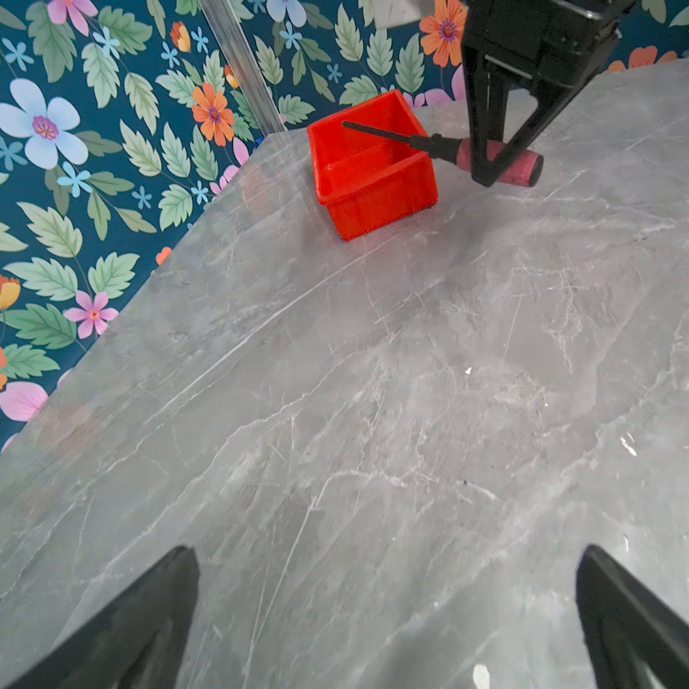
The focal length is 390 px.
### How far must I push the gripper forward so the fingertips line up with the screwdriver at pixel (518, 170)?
0.218 meters

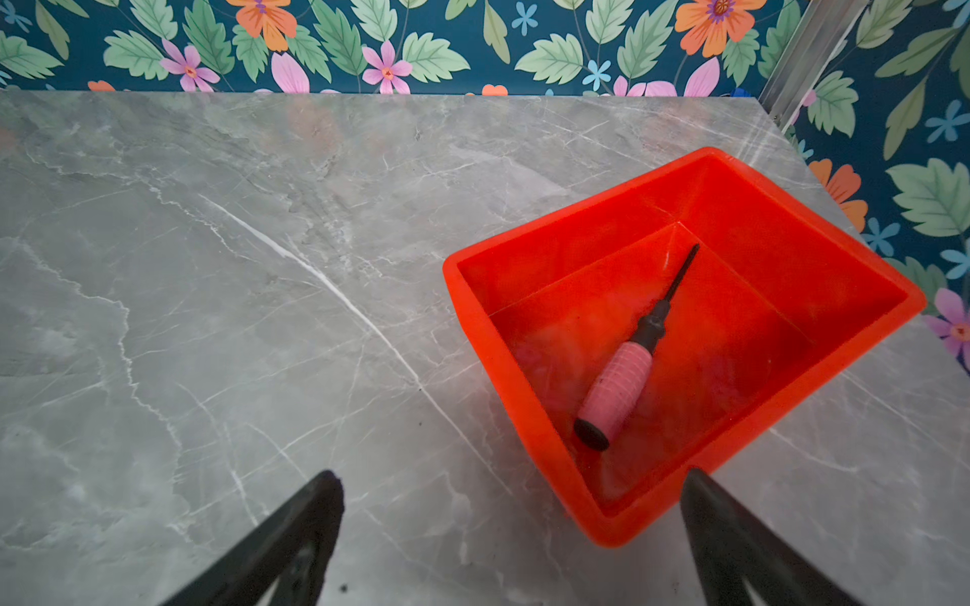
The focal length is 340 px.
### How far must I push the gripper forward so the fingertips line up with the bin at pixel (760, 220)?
0.141 meters

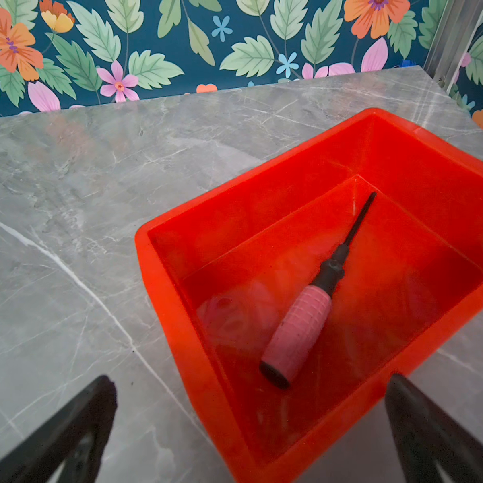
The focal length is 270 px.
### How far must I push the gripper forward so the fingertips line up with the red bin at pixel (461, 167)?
0.101 meters

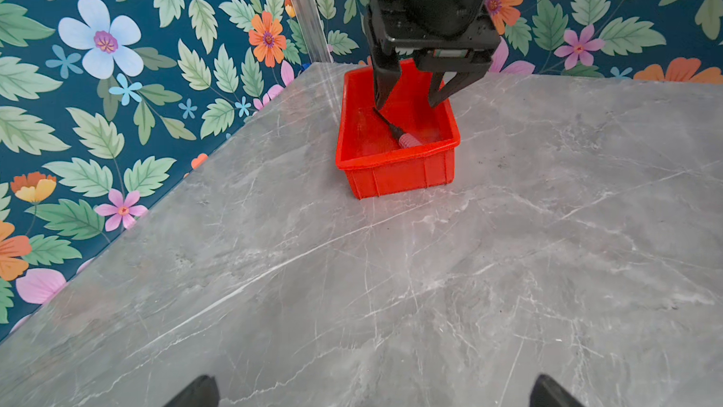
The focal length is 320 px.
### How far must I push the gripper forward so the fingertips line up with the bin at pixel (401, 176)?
0.267 meters

